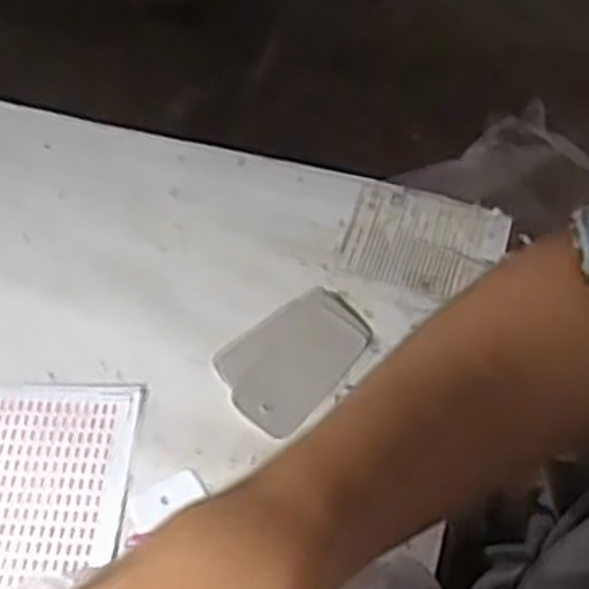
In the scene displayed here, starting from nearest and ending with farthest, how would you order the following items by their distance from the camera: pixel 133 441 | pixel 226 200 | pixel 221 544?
pixel 221 544 < pixel 133 441 < pixel 226 200

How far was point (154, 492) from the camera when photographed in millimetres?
658

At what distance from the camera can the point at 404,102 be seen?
1874 millimetres

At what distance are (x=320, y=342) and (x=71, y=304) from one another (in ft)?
0.674

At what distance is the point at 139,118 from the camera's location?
2258 mm

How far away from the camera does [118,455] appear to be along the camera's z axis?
2.217 ft

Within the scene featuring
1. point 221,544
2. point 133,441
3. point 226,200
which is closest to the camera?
point 221,544

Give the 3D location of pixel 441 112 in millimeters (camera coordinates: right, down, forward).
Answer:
(297, -370, 1873)

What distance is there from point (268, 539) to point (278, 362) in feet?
1.469

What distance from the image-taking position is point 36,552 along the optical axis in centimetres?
65.1

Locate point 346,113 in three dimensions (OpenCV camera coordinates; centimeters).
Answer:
(10.7, -37.6, 192.4)

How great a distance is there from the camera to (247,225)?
774 mm

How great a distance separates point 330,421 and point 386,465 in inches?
0.89

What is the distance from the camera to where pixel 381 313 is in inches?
28.11

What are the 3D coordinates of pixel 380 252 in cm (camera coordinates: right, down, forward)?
(6.8, -3.4, 74.0)

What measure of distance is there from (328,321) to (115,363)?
165mm

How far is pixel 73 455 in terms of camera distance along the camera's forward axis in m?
0.679

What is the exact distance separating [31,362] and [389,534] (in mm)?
488

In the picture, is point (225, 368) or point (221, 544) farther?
point (225, 368)

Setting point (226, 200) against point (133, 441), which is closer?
point (133, 441)

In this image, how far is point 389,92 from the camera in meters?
1.868

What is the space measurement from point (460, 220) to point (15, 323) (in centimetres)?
36.4
